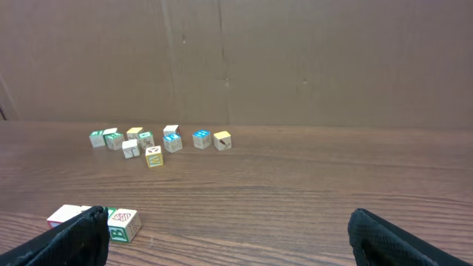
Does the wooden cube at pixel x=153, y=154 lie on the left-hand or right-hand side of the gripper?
left
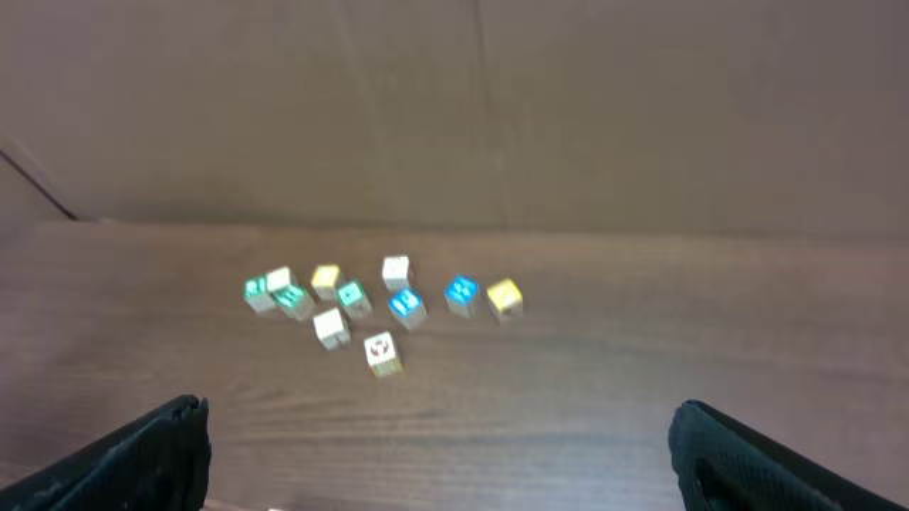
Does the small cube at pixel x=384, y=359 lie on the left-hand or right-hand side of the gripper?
left
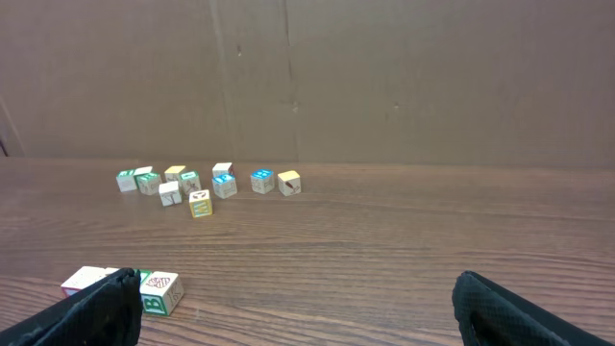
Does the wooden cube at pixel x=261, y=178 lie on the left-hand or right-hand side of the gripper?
left
